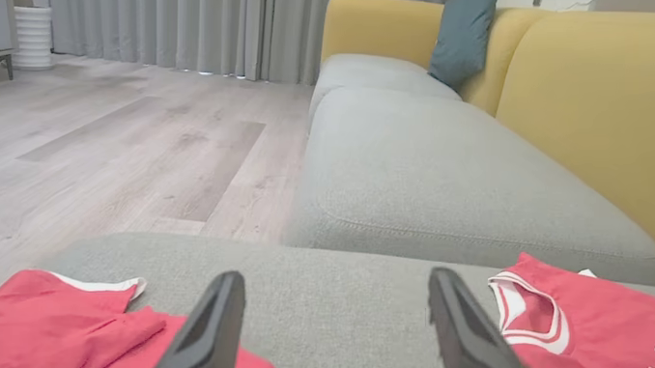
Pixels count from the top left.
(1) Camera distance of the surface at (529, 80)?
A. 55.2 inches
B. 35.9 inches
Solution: A
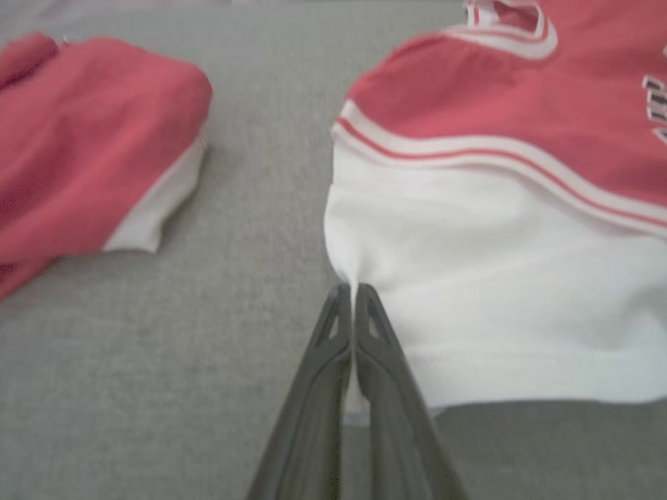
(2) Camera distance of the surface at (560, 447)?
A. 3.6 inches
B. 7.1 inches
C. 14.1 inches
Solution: A
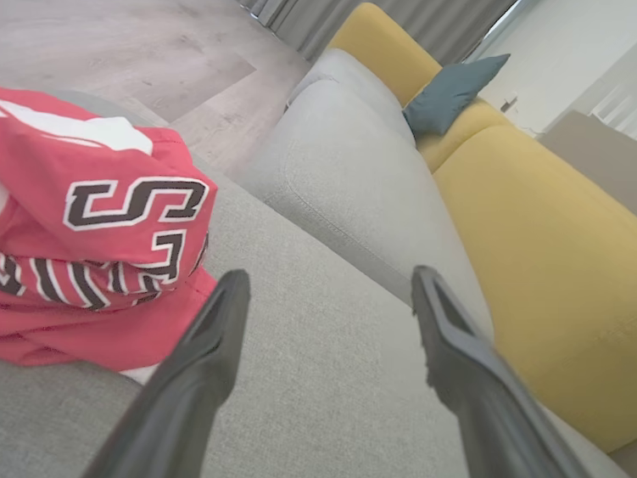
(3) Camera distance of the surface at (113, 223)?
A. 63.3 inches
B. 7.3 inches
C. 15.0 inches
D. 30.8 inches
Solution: B
